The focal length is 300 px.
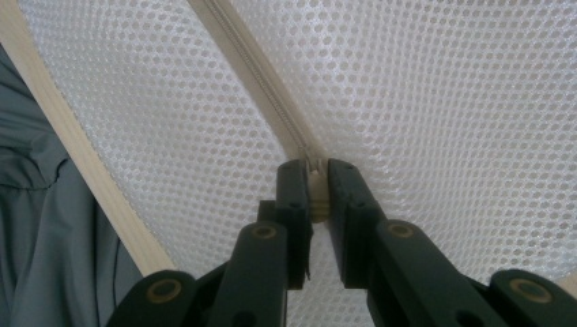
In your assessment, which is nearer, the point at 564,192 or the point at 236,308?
the point at 236,308

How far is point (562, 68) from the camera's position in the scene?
12.2 centimetres

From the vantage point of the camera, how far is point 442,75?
0.418 ft

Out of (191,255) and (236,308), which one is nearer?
(236,308)

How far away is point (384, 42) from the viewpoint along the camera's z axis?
126 mm

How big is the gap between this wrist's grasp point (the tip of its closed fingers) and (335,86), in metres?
0.037

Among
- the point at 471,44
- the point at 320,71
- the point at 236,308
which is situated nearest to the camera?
the point at 236,308

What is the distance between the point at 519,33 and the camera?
12.6 centimetres

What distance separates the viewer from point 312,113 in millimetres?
108

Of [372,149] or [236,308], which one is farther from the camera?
[372,149]

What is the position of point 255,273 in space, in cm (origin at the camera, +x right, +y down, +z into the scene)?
(-0.6, 2.1, 5.7)

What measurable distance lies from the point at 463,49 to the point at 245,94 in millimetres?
99

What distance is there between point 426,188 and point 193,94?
0.101m

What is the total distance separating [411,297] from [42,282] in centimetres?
26.7

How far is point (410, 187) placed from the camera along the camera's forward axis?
0.402 feet

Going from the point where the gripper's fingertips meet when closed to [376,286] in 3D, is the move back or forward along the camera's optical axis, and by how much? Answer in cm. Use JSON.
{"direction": "back", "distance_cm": 4.2}

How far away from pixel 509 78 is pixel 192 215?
146 millimetres

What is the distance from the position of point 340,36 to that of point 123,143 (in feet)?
0.337

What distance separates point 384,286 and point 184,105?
86 millimetres

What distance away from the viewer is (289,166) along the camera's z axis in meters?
0.093

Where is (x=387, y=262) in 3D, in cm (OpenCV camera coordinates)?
(2.1, 2.1, 6.2)

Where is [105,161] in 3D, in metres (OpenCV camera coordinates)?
(-0.081, -0.001, 0.130)

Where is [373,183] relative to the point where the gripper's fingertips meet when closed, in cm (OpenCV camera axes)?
(2.4, 0.1, 0.2)

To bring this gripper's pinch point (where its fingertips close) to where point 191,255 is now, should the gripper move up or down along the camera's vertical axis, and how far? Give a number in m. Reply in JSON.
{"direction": "down", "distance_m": 0.030}

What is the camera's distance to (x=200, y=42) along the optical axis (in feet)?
0.341

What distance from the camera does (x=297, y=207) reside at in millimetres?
75

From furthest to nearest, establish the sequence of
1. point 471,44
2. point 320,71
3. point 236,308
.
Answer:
point 471,44 → point 320,71 → point 236,308
